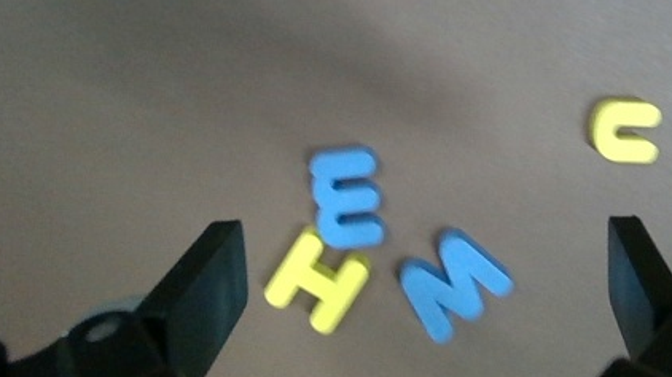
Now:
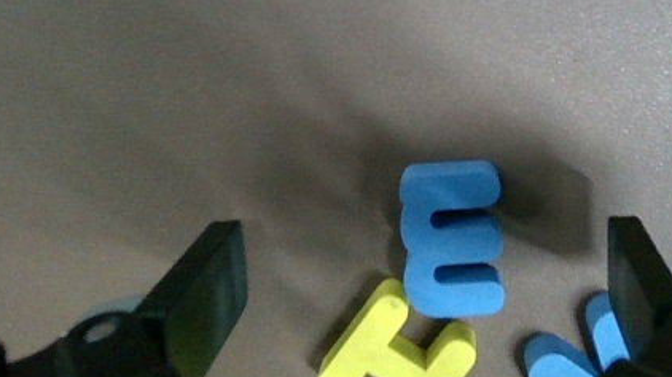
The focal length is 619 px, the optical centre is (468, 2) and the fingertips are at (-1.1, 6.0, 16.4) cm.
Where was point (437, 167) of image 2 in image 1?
[333, 152]
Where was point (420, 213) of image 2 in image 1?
[324, 181]
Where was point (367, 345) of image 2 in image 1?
[297, 269]
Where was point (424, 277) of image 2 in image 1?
[330, 222]
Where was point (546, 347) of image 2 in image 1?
[414, 265]
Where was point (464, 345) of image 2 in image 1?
[360, 266]
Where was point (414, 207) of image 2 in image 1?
[320, 178]
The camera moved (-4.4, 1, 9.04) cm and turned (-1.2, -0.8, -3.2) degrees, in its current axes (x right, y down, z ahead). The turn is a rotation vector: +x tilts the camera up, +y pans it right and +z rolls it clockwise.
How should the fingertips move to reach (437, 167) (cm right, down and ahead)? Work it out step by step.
Match in image 1: (333, 152)
Lens distortion: small
With the camera's turn undone = (333, 152) rotated by (1.2, 0.8, 3.2) degrees = (335, 130)
Shift in x = 335 - 437 = -102 px
Pixels from centre = 335 - 468 = -133 px
Depth = (focal length × move right - pixels from centre × move ahead) / shift = (619 × (-4.4) - (-133) × 9.04) / (-102) = (-2723.6 - (-1202.32)) / (-102) = -1521.28 / (-102) = 14.9 cm
Right of the camera = (x - centre x) × depth / focal length = (437 - 468) × 14.9 / 619 = -0.7 cm
Down from the camera = (y - centre y) × depth / focal length = (167 - 2) × 14.9 / 619 = 4.0 cm
From the fingertips = (right, down, depth) - fingertips = (-0.7, 4.0, 14.9) - (-1.1, 6.0, 16.4) = (0.4, -2.0, -1.5) cm
Would closing now pinch that exact spot? no
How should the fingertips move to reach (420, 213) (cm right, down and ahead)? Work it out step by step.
Match in image 1: (324, 181)
Lens distortion: small
With the camera's turn undone = (324, 181) rotated by (1.2, 0.8, 3.2) degrees = (325, 159)
Shift in x = 325 - 420 = -95 px
Pixels from centre = 325 - 468 = -143 px
Depth = (focal length × move right - pixels from centre × move ahead) / shift = (619 × (-4.4) - (-143) × 9.04) / (-95) = (-2723.6 - (-1292.72)) / (-95) = -1430.88 / (-95) = 15.1 cm
Right of the camera = (x - centre x) × depth / focal length = (420 - 468) × 15.1 / 619 = -1.2 cm
Down from the camera = (y - centre y) × depth / focal length = (213 - 2) × 15.1 / 619 = 5.1 cm
From the fingertips = (right, down, depth) - fingertips = (-1.2, 5.1, 15.1) - (-1.1, 6.0, 16.4) = (-0.1, -0.9, -1.3) cm
Would closing now pinch that exact spot? yes
